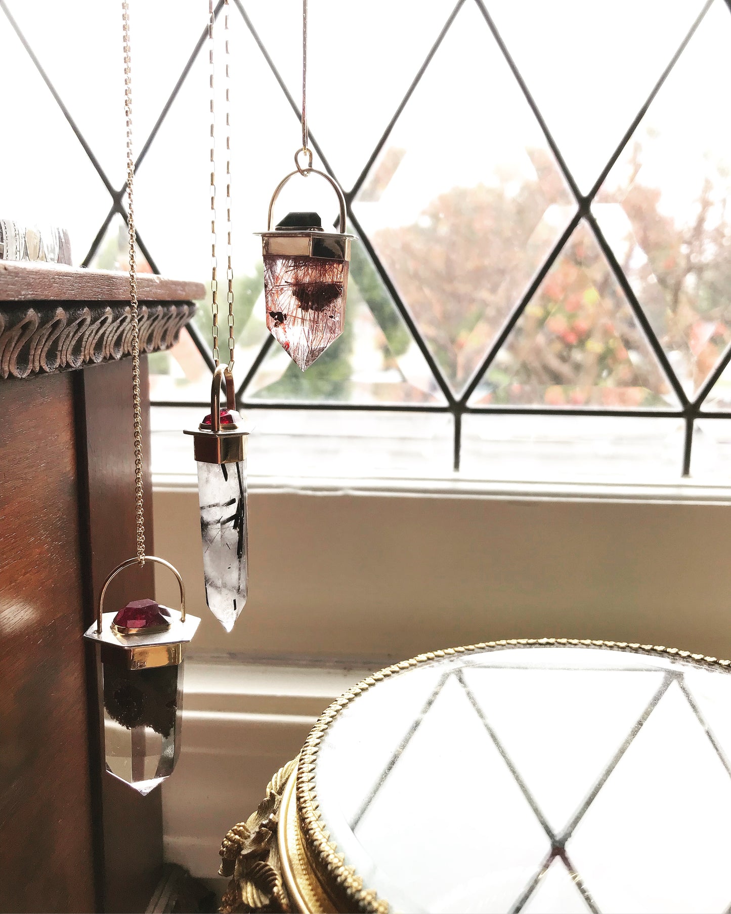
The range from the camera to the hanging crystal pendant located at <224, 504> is 260 millimetres.
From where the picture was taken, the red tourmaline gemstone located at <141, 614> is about 256 millimetres away.
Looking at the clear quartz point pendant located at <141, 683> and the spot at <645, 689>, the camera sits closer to the clear quartz point pendant located at <141, 683>.
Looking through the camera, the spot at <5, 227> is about 262 millimetres away.
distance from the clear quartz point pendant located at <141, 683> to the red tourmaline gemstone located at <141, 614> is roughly 16 millimetres
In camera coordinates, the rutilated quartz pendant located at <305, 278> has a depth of 259 millimetres.
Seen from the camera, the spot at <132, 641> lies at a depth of 251 millimetres.
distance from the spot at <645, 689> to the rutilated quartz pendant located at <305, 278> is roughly 152 millimetres
